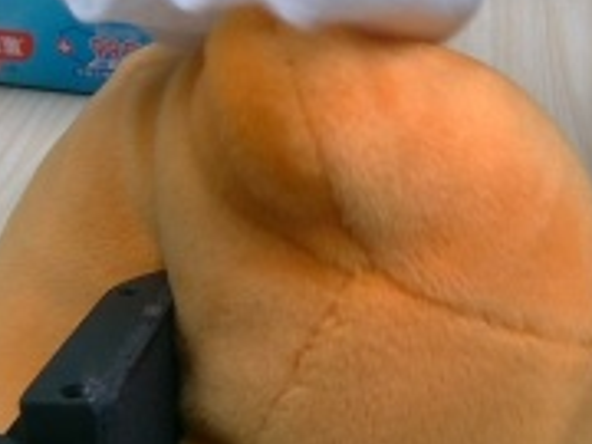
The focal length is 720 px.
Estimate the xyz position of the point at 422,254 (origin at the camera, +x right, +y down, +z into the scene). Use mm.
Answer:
(13, 3, 72)

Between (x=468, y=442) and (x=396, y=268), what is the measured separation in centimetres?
1.9

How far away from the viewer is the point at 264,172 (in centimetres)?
9.0

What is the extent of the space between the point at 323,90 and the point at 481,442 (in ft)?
0.151

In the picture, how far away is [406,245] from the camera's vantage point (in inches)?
2.86

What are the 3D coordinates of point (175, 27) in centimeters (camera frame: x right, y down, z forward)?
(-1.6, -2.5, 9.7)

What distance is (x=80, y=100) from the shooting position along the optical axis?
32.0cm

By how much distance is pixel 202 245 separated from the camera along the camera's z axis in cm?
8.7

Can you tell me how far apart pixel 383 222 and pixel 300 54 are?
26 millimetres

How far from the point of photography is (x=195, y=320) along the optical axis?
82mm

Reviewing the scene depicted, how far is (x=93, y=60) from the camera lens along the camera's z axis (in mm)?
306

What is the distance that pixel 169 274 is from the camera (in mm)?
87

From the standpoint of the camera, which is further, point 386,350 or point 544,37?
point 544,37

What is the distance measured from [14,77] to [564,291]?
0.978 ft

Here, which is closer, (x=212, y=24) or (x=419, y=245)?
(x=419, y=245)

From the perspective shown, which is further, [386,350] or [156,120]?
[156,120]

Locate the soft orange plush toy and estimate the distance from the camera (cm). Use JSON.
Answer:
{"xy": [356, 356], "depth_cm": 7.0}

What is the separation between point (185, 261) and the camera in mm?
83
